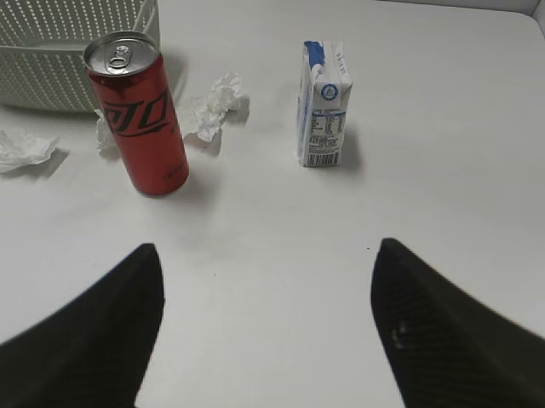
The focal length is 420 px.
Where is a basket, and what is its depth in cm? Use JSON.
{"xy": [46, 34], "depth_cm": 54.5}
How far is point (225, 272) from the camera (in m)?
0.35
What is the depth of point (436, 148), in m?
0.44
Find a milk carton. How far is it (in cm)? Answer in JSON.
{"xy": [326, 81], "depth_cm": 34.4}
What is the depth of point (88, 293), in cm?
9.0
